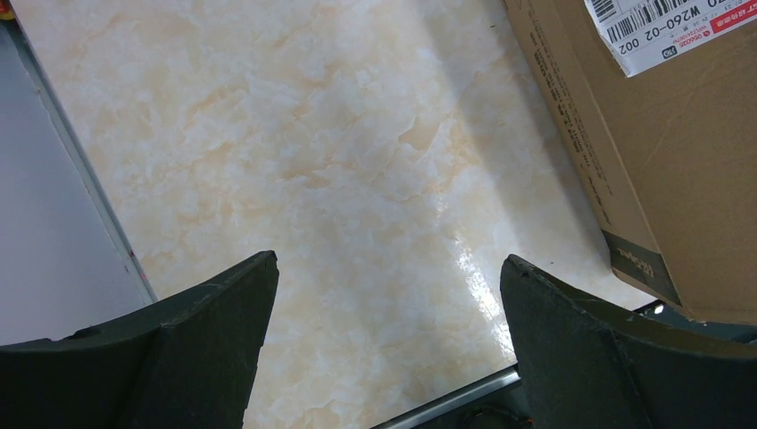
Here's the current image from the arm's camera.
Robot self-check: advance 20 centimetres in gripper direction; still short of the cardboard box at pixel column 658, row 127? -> Nope.
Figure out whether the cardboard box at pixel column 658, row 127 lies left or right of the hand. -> Right.
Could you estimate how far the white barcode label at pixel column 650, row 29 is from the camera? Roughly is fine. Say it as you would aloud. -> Twenty-one centimetres.
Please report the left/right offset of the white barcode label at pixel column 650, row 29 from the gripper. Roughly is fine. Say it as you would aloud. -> Right by fourteen centimetres.
